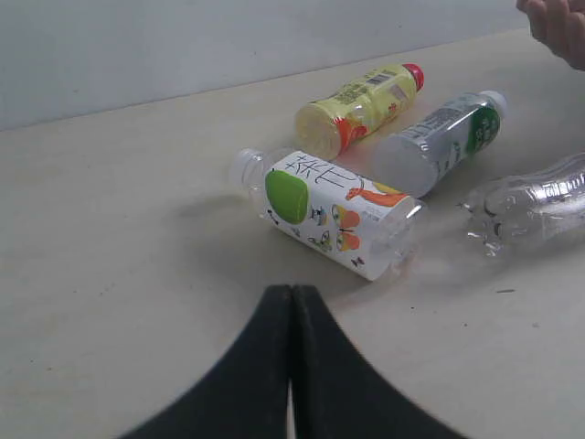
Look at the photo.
Q1. depth of the white-green-orange bottle at [329, 213]
Use centimeters. Leave out the unit.
A1. 33.4

Q2. Where does the white-green-orange bottle at [329, 213] sit, left or right, with respect to the gripper?
A2. right

